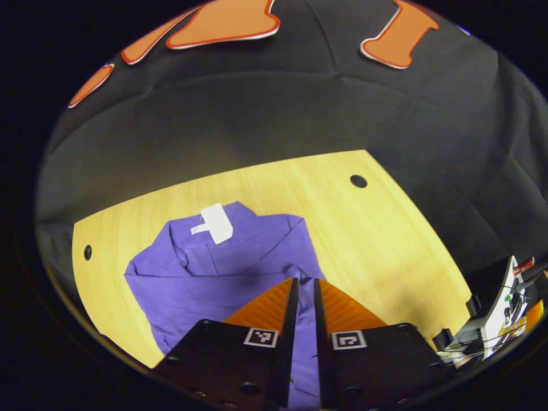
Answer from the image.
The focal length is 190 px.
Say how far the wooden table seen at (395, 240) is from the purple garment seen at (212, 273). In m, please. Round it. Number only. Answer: 0.41
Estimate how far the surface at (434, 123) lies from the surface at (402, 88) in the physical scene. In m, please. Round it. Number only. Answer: 0.17
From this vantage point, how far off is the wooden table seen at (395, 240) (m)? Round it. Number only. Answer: 0.35
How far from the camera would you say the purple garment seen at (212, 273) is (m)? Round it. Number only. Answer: 0.31
